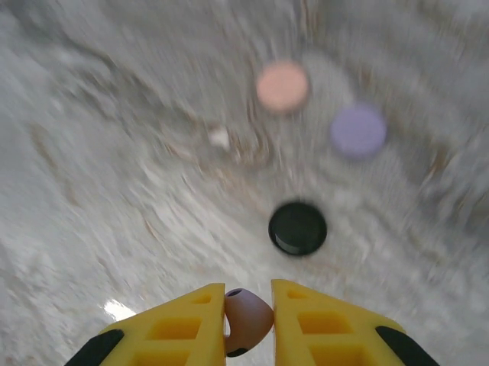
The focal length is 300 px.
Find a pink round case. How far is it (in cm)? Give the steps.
Pixel: (282, 85)
Endpoints: (257, 95), (307, 79)
Size in the image = √((307 − 257)² + (95 − 79)²) = 52 px
Real size ≈ 4.9 cm
Depth = focal length × real size ÷ size in the image = 300 × 4.9 ÷ 52 = 28.3 cm
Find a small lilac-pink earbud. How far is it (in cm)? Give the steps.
Pixel: (248, 321)
Endpoints: (249, 291), (249, 349)
Size in the image = 349 − 291 = 58 px
Real size ≈ 1.6 cm
Depth = focal length × real size ÷ size in the image = 300 × 1.6 ÷ 58 = 8.3 cm
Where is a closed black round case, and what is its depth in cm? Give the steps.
Pixel: (297, 226)
Endpoints: (271, 218), (324, 239)
Size in the image = √((324 − 271)² + (239 − 218)²) = 57 px
Real size ≈ 4.7 cm
Depth = focal length × real size ÷ size in the image = 300 × 4.7 ÷ 57 = 24.7 cm
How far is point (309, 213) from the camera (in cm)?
24.9
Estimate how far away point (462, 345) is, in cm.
22.6
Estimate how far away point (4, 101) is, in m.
0.355
